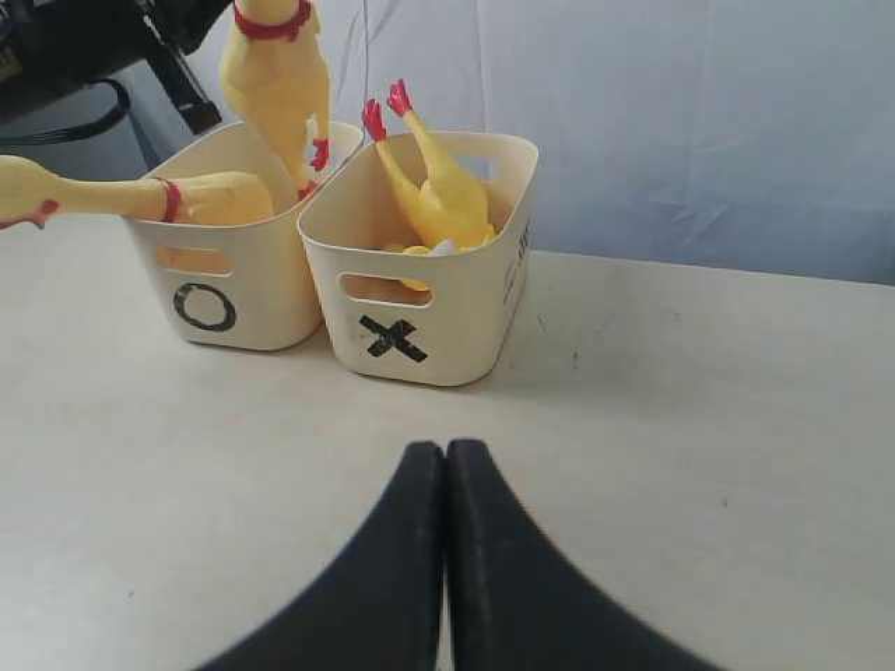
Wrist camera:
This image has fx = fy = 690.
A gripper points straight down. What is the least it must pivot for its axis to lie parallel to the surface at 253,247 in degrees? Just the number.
6
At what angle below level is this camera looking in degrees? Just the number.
38
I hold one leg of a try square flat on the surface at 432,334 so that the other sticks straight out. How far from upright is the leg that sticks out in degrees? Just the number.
85
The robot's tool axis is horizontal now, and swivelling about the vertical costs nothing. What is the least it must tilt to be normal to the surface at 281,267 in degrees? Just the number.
6
